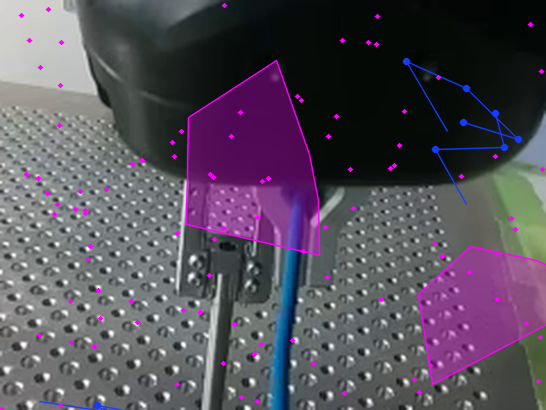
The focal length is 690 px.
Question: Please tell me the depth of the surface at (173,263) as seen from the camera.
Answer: About 17.4 inches from the camera.

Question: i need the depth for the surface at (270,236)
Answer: 8.8 inches from the camera.

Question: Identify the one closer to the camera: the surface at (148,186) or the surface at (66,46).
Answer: The surface at (148,186) is in front.

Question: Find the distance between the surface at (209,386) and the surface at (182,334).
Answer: Looks like 4.8 inches.

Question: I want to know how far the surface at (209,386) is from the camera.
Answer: Looks like 10.0 inches.

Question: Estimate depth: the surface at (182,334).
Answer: I'd estimate 14.7 inches.

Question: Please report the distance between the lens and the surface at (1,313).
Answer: The camera is 14.6 inches from the surface at (1,313).

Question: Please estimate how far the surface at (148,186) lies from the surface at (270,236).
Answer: The distance is about 12.6 inches.

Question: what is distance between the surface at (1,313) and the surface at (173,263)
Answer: Somewhere around 4.4 inches.

